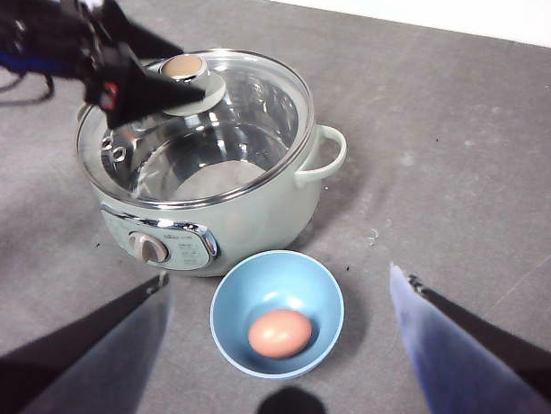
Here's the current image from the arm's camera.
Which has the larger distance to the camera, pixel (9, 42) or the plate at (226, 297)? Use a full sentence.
From the camera's viewpoint, the farther of pixel (9, 42) and the plate at (226, 297) is the plate at (226, 297).

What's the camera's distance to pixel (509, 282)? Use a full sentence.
From the viewpoint of this photo, pixel (509, 282) is 41.2 centimetres away.

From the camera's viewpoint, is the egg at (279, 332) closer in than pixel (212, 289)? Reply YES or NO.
YES

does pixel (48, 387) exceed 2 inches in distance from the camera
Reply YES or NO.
YES

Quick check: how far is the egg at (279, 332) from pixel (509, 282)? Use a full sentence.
The real-world distance between the egg at (279, 332) and pixel (509, 282) is approximately 24.2 centimetres.

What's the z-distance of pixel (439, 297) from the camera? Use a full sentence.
The distance between the lens and pixel (439, 297) is 11.1 centimetres.

